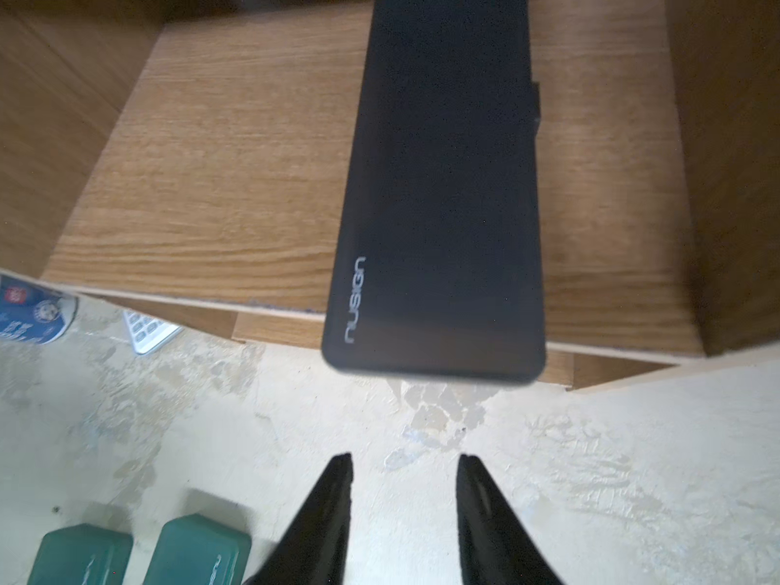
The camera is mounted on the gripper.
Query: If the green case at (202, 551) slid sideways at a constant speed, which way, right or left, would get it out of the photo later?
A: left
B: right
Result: B: right
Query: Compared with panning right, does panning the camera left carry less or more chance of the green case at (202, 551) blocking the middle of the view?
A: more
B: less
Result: A: more
